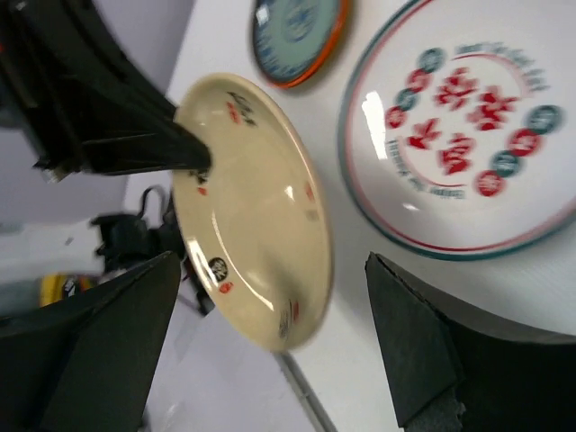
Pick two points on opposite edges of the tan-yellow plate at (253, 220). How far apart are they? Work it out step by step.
Actual span ≈ 14.2 cm
Edge pixels: (208, 75), (295, 346)
Span in pixels = √((295 − 208)² + (346 − 75)²) = 285 px
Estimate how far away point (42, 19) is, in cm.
17.7
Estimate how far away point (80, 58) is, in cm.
19.0
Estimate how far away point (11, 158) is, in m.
0.656
